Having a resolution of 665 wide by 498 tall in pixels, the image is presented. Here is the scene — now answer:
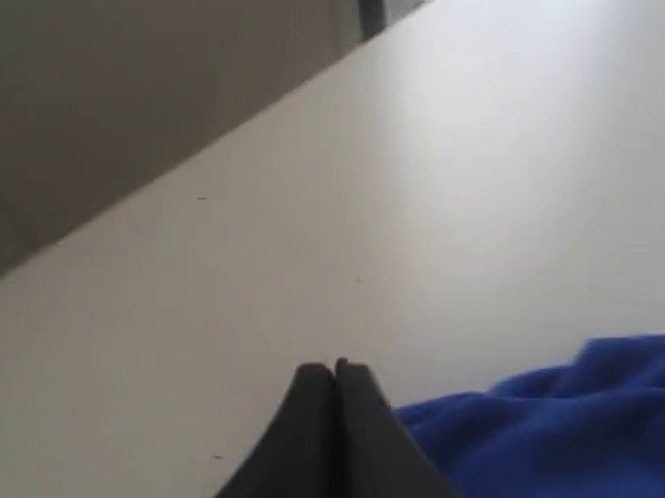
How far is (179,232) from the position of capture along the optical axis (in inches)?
16.69

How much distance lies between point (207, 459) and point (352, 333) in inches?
3.83

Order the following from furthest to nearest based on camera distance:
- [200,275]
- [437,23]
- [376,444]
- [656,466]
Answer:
[437,23] > [200,275] > [656,466] > [376,444]

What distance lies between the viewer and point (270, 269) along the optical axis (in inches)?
15.52

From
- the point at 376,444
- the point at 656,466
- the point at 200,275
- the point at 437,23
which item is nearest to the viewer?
the point at 376,444

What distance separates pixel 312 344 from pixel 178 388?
74 millimetres

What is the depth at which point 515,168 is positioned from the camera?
16.65 inches

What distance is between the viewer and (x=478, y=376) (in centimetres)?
33.2

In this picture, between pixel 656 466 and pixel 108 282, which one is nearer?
pixel 656 466

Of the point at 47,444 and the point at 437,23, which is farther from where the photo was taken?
the point at 437,23

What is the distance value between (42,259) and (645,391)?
1.149 ft

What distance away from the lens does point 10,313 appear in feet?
1.301

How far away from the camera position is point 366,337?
35.5cm

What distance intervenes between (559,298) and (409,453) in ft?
0.956

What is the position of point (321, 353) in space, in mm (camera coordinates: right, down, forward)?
(-6, 56, 352)

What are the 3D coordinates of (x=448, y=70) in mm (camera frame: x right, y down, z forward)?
(87, -134, 497)

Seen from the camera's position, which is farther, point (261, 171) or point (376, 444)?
point (261, 171)

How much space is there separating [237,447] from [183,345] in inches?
2.81

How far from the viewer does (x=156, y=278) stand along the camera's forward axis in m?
0.401

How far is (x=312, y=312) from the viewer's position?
0.369 meters

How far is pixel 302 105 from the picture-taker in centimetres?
49.1

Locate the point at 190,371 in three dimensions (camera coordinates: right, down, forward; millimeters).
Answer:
(-76, 66, 356)

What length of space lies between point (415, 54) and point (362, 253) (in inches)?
8.03
